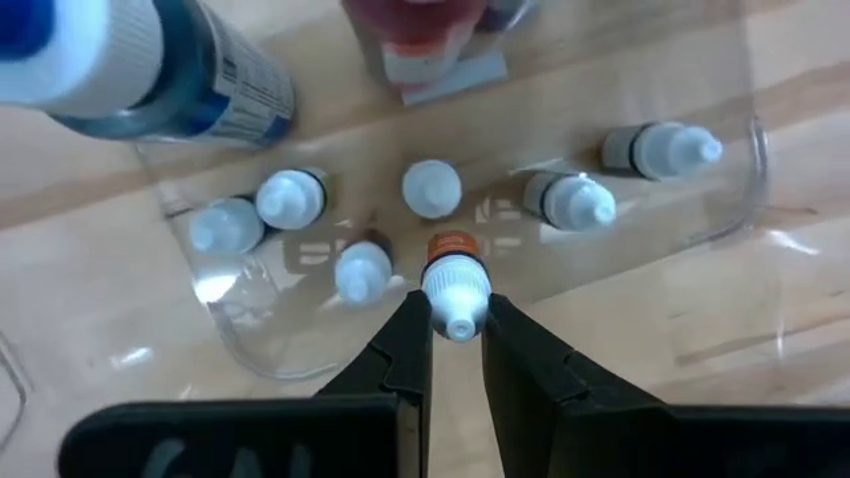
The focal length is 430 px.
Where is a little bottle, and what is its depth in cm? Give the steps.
Location: (567, 199)
Opposite edges: (568, 230), (571, 175)
Span in the image = √((571 - 568)² + (230 - 175)²) = 55 px
Physical span ≈ 1.7 cm
Depth = focal length · physical span / span in the image = 430 · 1.7 / 55 = 13.3 cm
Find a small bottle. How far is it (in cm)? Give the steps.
Location: (656, 152)
Opposite edges: (663, 122), (663, 178)
Span in the image = 178 - 122 = 56 px
Physical span ≈ 1.7 cm
Depth = focal length · physical span / span in the image = 430 · 1.7 / 56 = 13.1 cm
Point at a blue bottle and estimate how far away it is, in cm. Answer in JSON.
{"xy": [166, 81], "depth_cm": 7.8}
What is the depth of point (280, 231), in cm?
16.5
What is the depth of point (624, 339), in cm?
18.1
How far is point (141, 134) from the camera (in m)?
0.086
